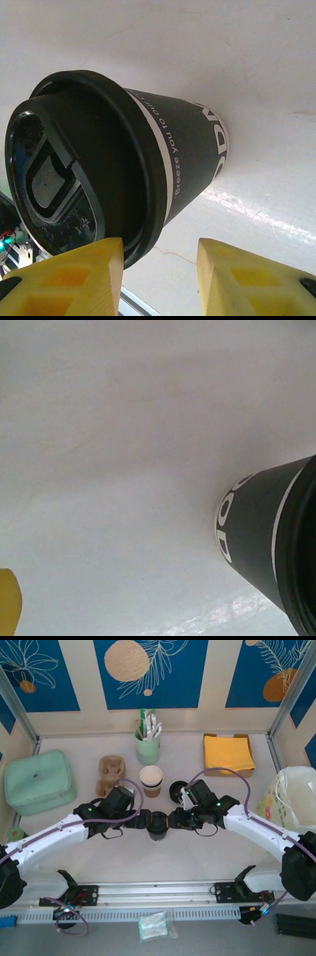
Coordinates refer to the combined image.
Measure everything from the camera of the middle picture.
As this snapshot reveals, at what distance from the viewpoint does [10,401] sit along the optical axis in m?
0.20

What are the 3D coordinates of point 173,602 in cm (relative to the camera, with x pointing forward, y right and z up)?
(21.8, 1.0, -7.3)

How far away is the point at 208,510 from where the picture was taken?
22.4cm

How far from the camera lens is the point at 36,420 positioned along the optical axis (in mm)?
206

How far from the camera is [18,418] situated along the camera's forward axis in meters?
0.20

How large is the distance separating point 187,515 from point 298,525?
110mm

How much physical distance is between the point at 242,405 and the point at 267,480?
0.08 m

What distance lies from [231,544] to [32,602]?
11.1 centimetres

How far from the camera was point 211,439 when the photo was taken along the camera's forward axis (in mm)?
225

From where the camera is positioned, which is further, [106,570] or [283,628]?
[283,628]

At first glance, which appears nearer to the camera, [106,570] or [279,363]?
[106,570]

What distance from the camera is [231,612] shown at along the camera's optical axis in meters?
0.23

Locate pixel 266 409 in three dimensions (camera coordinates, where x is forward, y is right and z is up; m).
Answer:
(0.234, 0.073, 0.046)

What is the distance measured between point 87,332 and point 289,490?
15.2 centimetres

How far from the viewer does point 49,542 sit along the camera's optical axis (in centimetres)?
20.6

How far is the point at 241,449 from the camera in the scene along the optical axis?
0.752 ft

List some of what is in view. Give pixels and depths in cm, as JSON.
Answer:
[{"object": "cup", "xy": [266, 527], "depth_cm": 13.8}]
